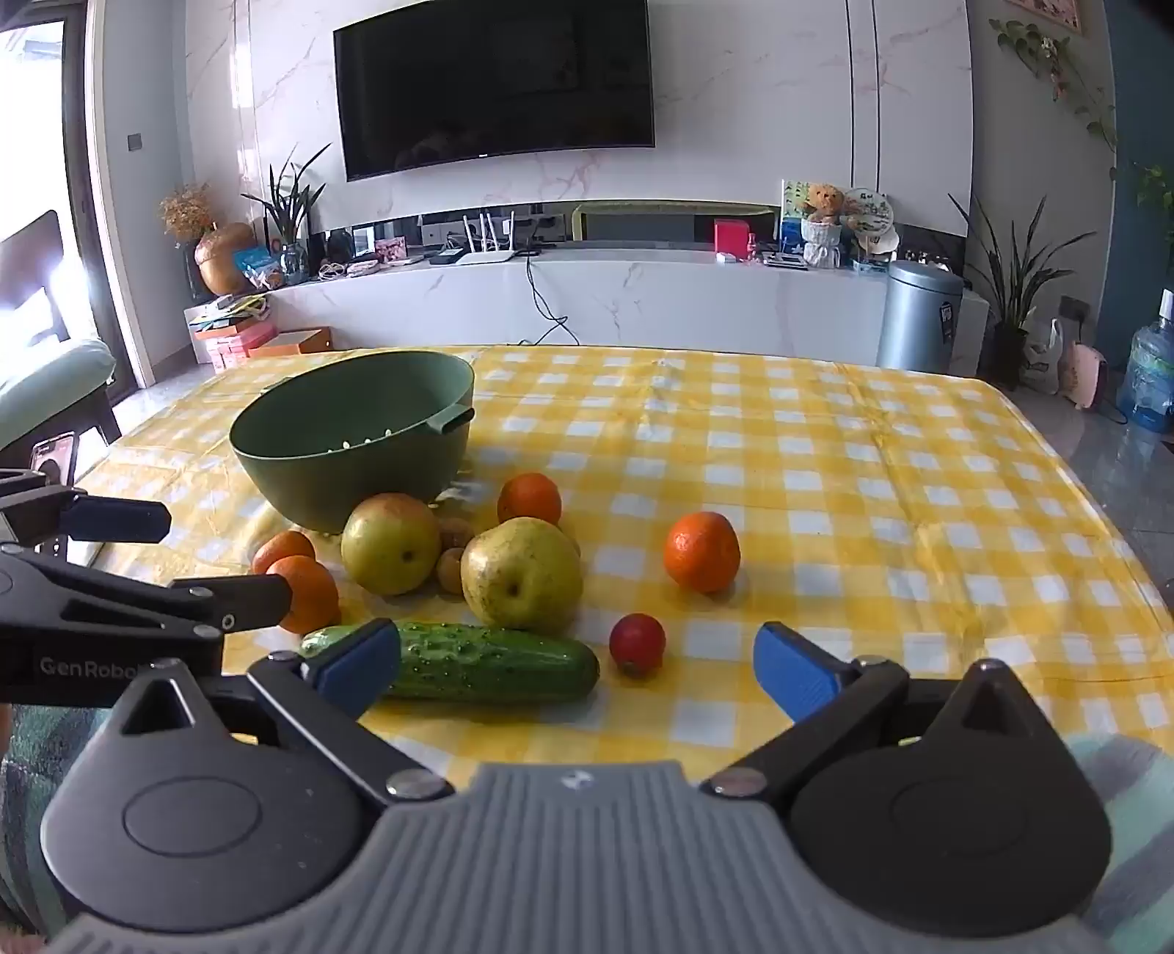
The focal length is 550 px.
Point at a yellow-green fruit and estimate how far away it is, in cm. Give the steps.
Position in the image: (519, 571)
Opposite edges: (460, 566), (581, 580)
Size in the image = sqrt((581 - 460)**2 + (580 - 566)**2) = 122 px
True size ~ 6.2 cm
Distance from the camera = focal length * true size / size in the image = 550 * 6.2 / 122 = 28.0 cm
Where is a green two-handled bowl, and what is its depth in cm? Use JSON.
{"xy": [344, 432], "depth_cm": 47.9}
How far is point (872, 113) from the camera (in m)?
1.384
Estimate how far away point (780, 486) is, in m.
0.403
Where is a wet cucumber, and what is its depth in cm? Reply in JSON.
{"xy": [446, 660], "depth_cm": 24.2}
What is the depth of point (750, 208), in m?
1.728
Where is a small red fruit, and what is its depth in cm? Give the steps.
Position in the image: (637, 637)
Opposite edges: (630, 675), (643, 614)
Size in the image = sqrt((643 - 630)**2 + (675 - 614)**2) = 62 px
True size ~ 3.1 cm
Distance from the camera = focal length * true size / size in the image = 550 * 3.1 / 62 = 27.5 cm
